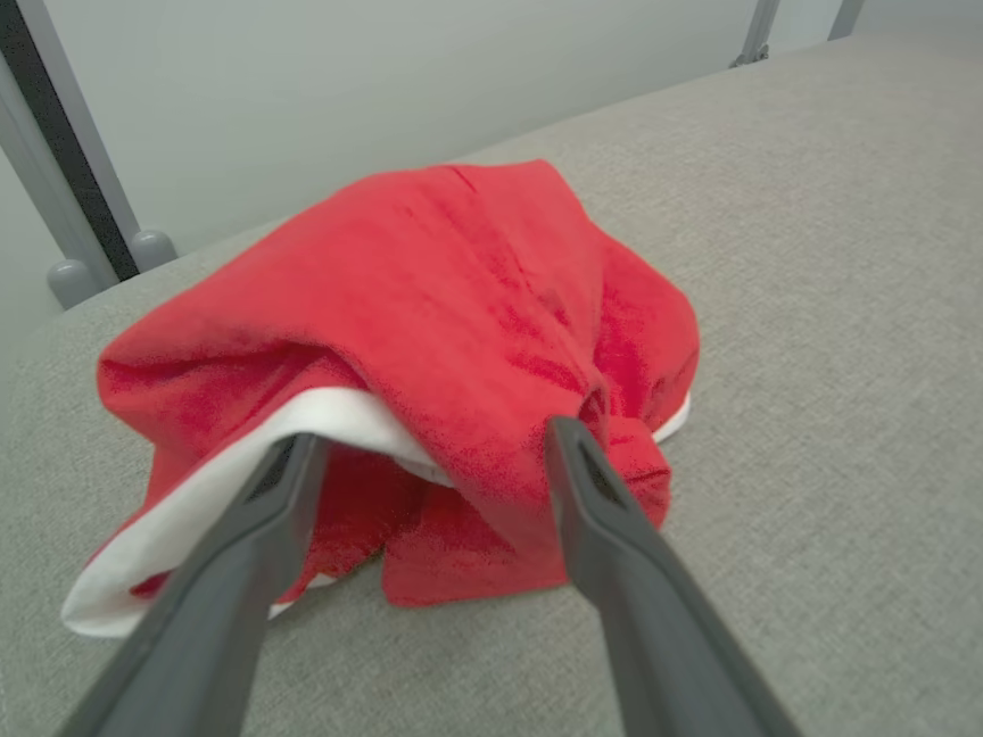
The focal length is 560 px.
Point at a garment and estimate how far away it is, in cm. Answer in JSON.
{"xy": [437, 315], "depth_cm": 11.1}
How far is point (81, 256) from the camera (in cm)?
53.0
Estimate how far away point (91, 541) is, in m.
0.196
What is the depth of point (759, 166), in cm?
33.2
